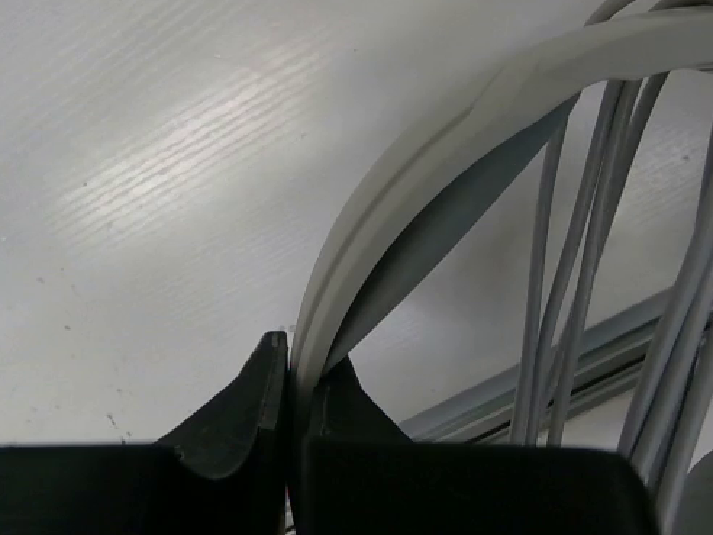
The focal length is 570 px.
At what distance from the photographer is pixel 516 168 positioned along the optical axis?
114mm

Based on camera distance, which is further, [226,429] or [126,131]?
[126,131]

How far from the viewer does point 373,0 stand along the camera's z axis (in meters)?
0.262

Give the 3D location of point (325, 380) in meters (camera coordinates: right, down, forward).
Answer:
(-0.006, 0.022, 0.110)

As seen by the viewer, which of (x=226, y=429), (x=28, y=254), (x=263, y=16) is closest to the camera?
(x=226, y=429)

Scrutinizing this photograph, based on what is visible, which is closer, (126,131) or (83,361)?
(126,131)

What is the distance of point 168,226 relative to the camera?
28.8 centimetres

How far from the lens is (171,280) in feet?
0.971

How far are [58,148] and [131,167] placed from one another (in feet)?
0.119

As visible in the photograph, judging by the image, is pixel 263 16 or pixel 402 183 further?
pixel 263 16

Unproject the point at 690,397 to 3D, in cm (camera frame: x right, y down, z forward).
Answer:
(6.8, 2.7, 11.7)

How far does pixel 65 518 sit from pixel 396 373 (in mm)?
292

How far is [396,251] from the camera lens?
0.109m

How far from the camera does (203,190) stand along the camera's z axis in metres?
0.283

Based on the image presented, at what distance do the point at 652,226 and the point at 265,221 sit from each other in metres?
0.199

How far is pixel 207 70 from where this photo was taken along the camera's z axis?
0.876 feet

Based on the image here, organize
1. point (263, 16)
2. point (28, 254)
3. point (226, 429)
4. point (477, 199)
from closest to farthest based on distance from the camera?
point (226, 429), point (477, 199), point (263, 16), point (28, 254)

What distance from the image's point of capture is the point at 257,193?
11.21 inches

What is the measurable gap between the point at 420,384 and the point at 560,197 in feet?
0.406

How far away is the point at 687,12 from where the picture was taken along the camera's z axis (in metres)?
0.110

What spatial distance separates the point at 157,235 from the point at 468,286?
0.164 metres

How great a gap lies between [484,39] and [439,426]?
20.7 cm

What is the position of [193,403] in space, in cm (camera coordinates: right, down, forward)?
(-9.3, 7.8, 31.8)
